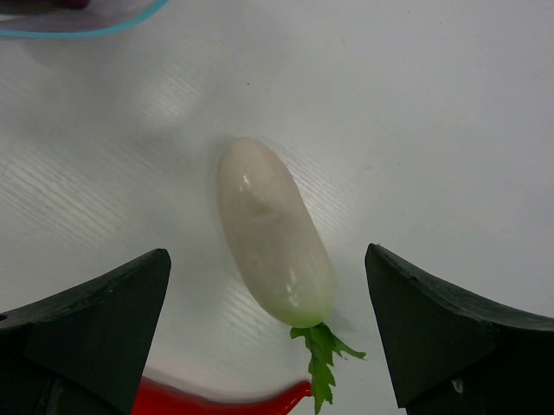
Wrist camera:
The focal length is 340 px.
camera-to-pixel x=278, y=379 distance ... 26.9 cm.
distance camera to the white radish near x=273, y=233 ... 20.5 cm.
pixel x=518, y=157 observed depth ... 28.6 cm.
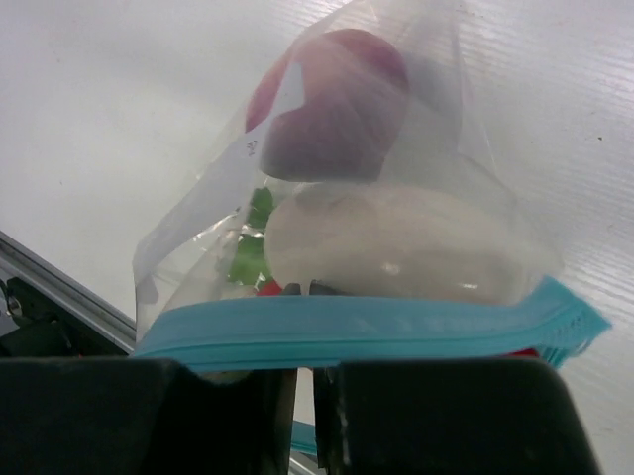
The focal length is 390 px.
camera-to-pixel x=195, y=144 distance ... 28.1 cm.
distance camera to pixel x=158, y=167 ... 30.6 cm.
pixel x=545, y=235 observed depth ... 19.4 cm.
